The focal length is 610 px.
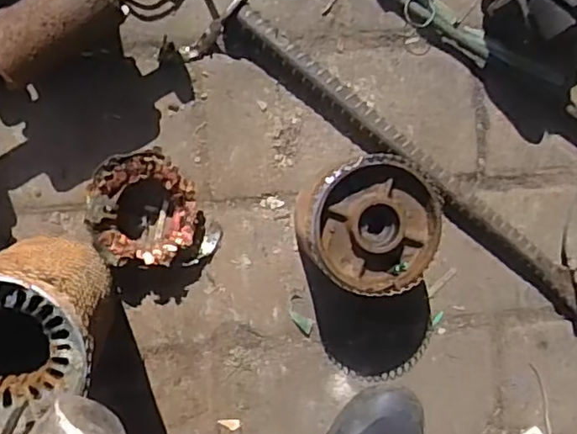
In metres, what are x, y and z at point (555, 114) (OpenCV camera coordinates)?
(0.240, -0.092, 0.553)

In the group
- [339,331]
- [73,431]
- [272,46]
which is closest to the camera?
[73,431]

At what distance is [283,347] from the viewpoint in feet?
1.743

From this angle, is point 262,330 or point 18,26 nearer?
point 18,26

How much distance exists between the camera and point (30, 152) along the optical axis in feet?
1.596

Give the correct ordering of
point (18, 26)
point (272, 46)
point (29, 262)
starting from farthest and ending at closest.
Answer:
point (272, 46) > point (18, 26) > point (29, 262)

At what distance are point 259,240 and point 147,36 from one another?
0.189 metres

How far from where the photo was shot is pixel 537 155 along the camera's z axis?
0.554 meters

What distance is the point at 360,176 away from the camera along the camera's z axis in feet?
1.477

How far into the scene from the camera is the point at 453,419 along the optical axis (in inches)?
21.82

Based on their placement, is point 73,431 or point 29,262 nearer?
point 73,431

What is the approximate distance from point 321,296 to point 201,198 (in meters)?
0.132

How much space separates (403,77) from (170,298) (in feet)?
0.899

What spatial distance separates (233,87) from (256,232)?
0.121 meters

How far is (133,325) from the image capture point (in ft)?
1.677

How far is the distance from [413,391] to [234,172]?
251 mm

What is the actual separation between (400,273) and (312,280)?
0.093 m

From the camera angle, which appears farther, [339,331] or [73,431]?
[339,331]

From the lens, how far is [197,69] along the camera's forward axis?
0.501 meters

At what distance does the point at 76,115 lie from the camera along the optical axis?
0.488m

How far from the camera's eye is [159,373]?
0.518 meters

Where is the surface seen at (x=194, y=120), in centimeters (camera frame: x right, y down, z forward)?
(-7.7, -7.9, 50.3)

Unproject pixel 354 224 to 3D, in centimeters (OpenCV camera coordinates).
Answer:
(4.8, 0.6, 44.6)
